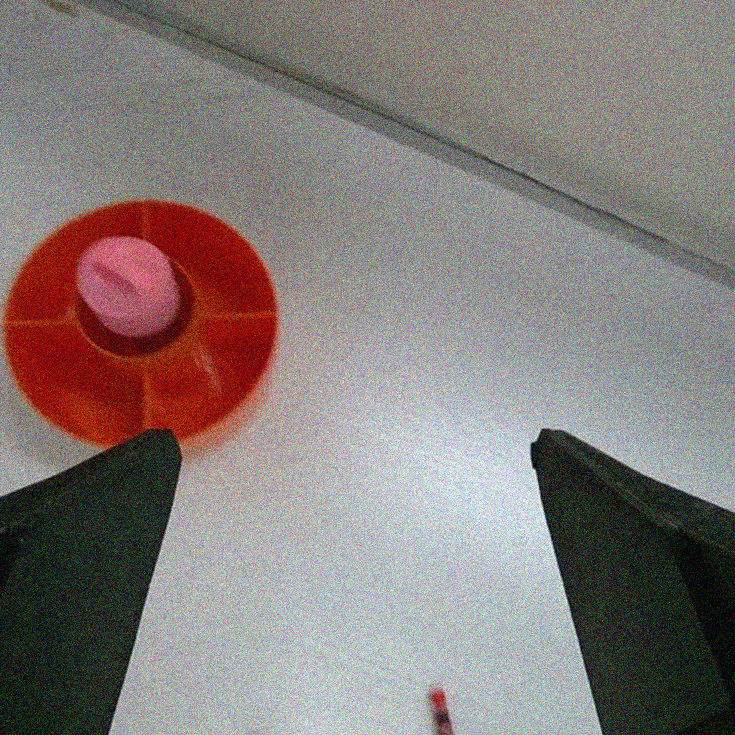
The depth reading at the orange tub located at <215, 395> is 36.8 cm.
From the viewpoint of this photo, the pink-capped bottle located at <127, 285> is 27.4 cm away.
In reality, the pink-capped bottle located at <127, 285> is 5.2 cm wide.
